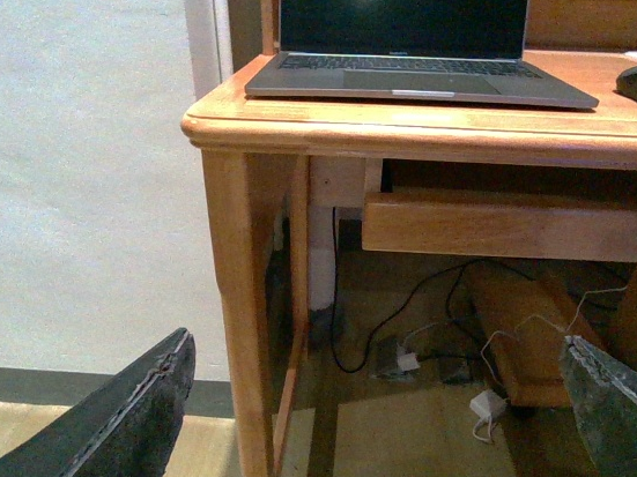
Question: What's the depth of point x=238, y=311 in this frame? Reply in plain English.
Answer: Estimated at 45.1 cm.

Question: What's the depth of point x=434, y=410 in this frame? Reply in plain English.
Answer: Estimated at 98.3 cm.

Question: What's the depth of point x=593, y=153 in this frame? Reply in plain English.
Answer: Estimated at 32.2 cm.

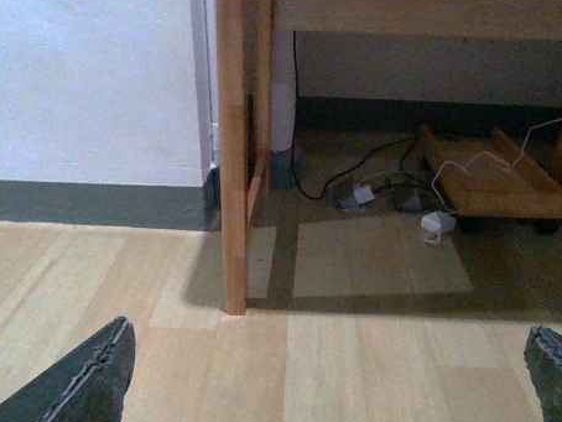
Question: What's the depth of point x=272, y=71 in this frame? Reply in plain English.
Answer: Estimated at 113.1 cm.

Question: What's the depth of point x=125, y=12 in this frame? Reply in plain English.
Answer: Estimated at 95.8 cm.

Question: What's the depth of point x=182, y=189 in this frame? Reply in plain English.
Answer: Estimated at 114.3 cm.

